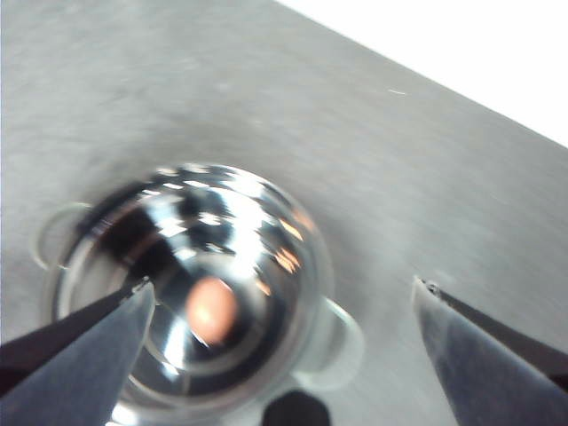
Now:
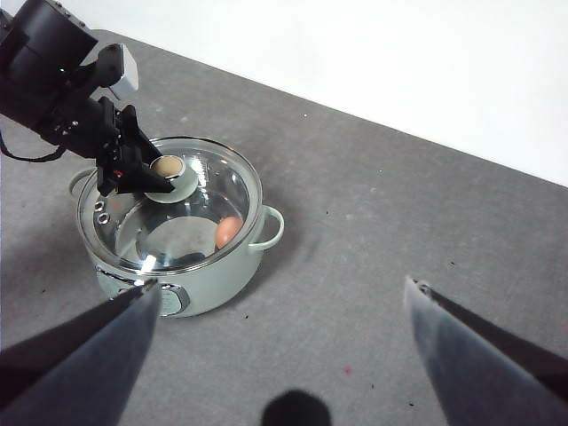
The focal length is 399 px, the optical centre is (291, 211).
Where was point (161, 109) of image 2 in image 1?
[195, 67]
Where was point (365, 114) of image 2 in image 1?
[485, 99]
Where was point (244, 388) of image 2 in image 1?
out of view
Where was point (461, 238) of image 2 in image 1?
out of view
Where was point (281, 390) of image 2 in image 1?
out of view
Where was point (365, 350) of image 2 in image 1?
out of view
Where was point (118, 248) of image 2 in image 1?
hidden
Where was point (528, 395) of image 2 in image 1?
on the gripper
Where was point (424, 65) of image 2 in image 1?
out of view
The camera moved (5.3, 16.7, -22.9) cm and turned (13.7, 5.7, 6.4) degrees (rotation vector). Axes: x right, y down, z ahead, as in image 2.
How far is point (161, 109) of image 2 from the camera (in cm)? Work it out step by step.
Same point in image 1: (195, 67)
Lens distortion: small
Without the rotation = (195, 67) rotated by (-13.7, -5.7, -6.4) degrees = (148, 179)
Parallax in y = 179 − 109 = 70 px
Pixels from centre = 179 − 211 = -32 px
Depth = (focal length × move down − pixels from centre × move ahead) ÷ parallax = (399 × 16.7 − (-32) × (-22.9)) ÷ 70 = (6663.3 − 732.8) ÷ 70 = 5930.5 ÷ 70 = 84.7 cm
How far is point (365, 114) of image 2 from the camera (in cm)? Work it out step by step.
Same point in image 1: (485, 99)
Lens distortion: small
Without the rotation = (485, 99) rotated by (-13.7, -5.7, -6.4) degrees = (424, 183)
Parallax in y = 183 − 114 = 69 px
Pixels from centre = 183 − 211 = -28 px
Depth = (focal length × move down − pixels from centre × move ahead) ÷ parallax = (399 × 16.7 − (-28) × (-22.9)) ÷ 69 = (6663.3 − 641.2) ÷ 69 = 6022.1 ÷ 69 = 87.3 cm
